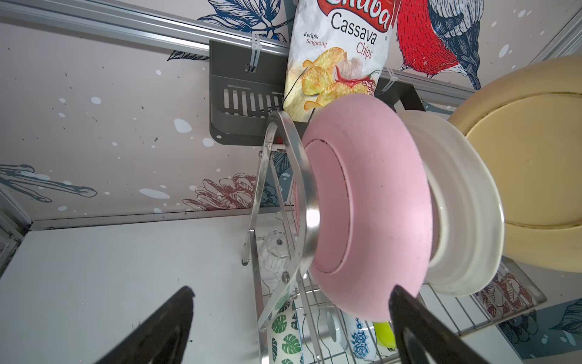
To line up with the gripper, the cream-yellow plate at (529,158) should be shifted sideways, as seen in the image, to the left.
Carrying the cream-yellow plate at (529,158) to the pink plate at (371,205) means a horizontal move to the left in the frame.
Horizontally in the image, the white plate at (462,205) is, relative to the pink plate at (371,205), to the right.
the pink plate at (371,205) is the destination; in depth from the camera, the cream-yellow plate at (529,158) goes closer
